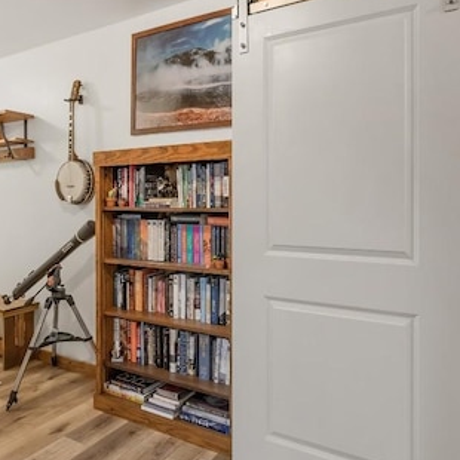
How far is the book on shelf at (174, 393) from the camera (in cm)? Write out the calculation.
Endpoints: (155, 389), (190, 396)
Real size: about 19.5 cm
Size in pixels = sqrt((190 - 155)^2 + (396 - 389)^2) = 36 px
Focal length: about 410 px
Distance from the camera = focal length * real size / size in pixels = 410 * 19.5 / 36 = 222.1 cm
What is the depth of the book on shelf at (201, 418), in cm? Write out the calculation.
Endpoints: (181, 408), (230, 423)
Real size: about 25.8 cm
Size in pixels = sqrt((230 - 181)^2 + (423 - 408)^2) = 51 px
Distance from the camera = focal length * real size / size in pixels = 410 * 25.8 / 51 = 207.4 cm
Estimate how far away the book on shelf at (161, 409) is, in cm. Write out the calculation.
Endpoints: (141, 404), (177, 415)
Real size: about 20.3 cm
Size in pixels = sqrt((177 - 141)^2 + (415 - 404)^2) = 38 px
Distance from the camera = focal length * real size / size in pixels = 410 * 20.3 / 38 = 219.0 cm
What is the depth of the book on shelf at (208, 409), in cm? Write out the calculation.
Endpoints: (182, 406), (229, 417)
Real size: about 25.2 cm
Size in pixels = sqrt((229 - 182)^2 + (417 - 406)^2) = 48 px
Distance from the camera = focal length * real size / size in pixels = 410 * 25.2 / 48 = 215.2 cm
